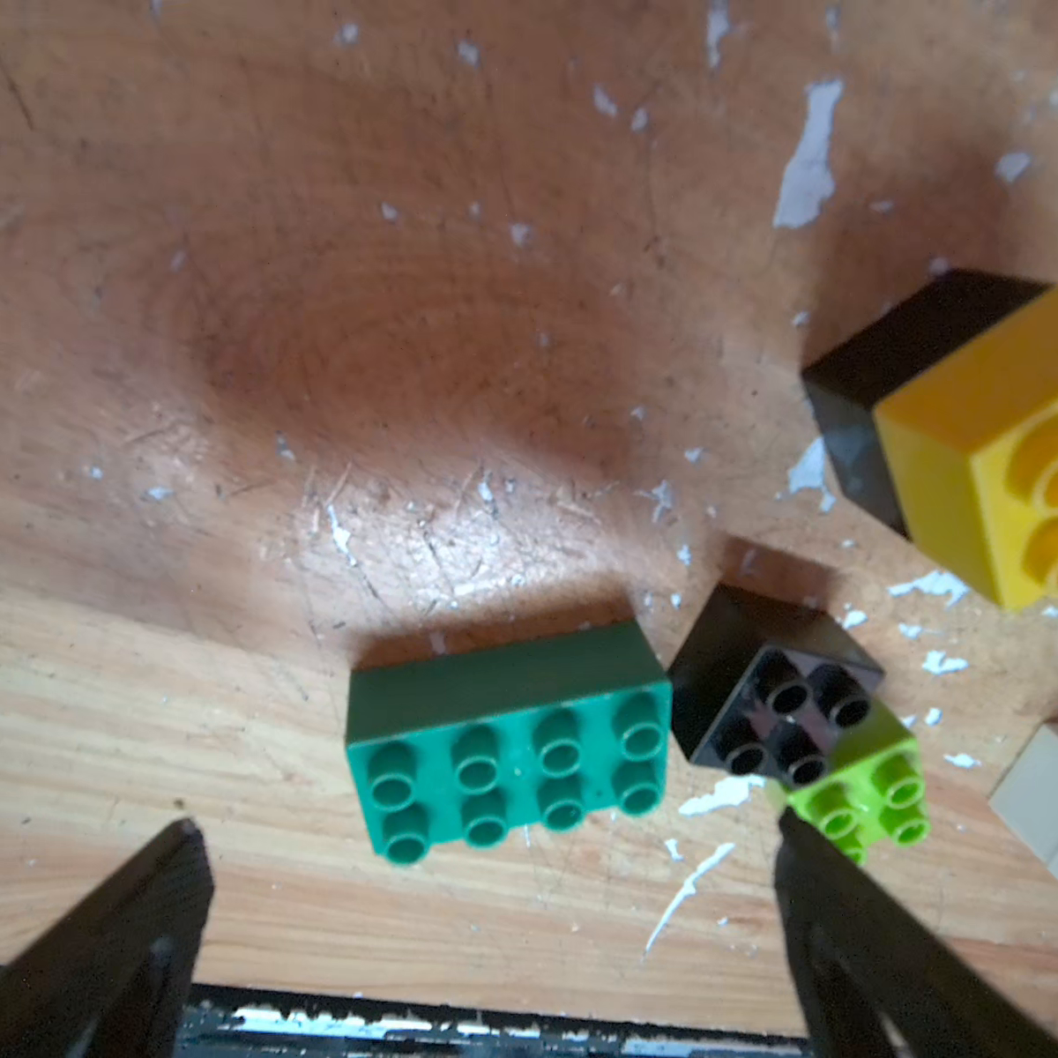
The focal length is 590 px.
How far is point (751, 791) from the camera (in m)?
0.166
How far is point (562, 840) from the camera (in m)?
0.163
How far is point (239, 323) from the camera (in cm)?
9.4
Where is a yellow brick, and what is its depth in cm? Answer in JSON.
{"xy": [1046, 438], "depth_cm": 7.8}
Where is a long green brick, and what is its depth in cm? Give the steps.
Pixel: (499, 740)
Edge pixels: (352, 773), (670, 715)
Apparent span = sqrt((670 - 352)**2 + (773 - 715)**2) = 323 px
Actual span ~ 6.3 cm
Depth = focal length * actual span / apparent span = 590 * 6.3 / 323 = 11.5 cm
